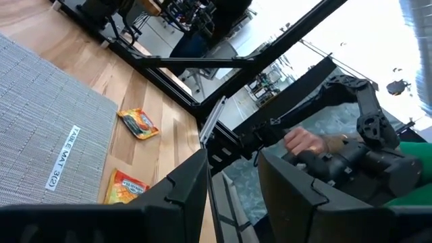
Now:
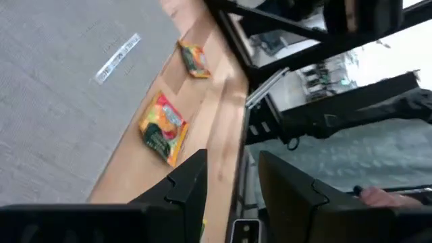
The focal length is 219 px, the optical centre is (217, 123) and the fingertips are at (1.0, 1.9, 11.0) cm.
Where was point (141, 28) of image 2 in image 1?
[78, 118]
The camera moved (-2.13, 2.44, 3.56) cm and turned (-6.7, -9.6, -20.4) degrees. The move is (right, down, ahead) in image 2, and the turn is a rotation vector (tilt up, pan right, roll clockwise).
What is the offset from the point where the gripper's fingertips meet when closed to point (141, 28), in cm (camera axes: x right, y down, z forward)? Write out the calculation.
In image 1: (78, 118)
Lens distortion: small
Corrected for the turn = (78, 118) rotated by (6.7, 9.6, 20.4) degrees = (136, 55)
Disparity in y = 55 - 28 = 27 px
Pixels from centre = 55 - 123 = -68 px
Depth = (focal length · move down - pixels from centre · move ahead) / disparity = (219 · 2.44 - (-68) · 3.56) / 27 = (534.36 - (-242.08)) / 27 = 776.44 / 27 = 28.8 cm
Right of the camera = (x - centre x) · depth / focal length = (141 - 217) · 28.8 / 219 = -10.0 cm
Down from the camera = (y - centre y) · depth / focal length = (28 - 123) · 28.8 / 219 = -12.5 cm
Offset = (right, down, depth) - fingertips = (-10.0, -12.5, 28.8) - (1.0, 1.9, 11.0) = (-11.0, -14.4, 17.8) cm
Would the fingertips close on that exact spot? no
